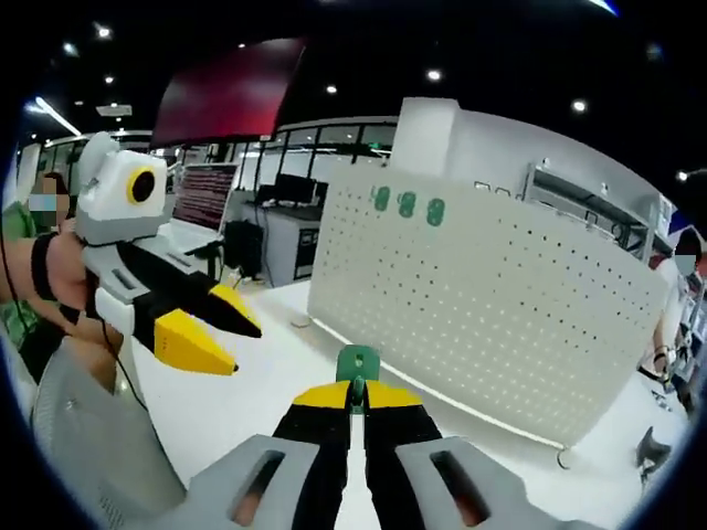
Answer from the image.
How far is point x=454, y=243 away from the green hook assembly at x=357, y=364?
11.1 inches or so.

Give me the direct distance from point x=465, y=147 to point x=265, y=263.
Somewhere around 108.2 inches.

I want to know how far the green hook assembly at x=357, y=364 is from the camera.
Estimated at 5.0 inches.

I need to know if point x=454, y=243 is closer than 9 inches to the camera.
no

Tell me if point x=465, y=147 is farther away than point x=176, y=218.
yes

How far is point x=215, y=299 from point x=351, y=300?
Straight line: 14.1 inches.

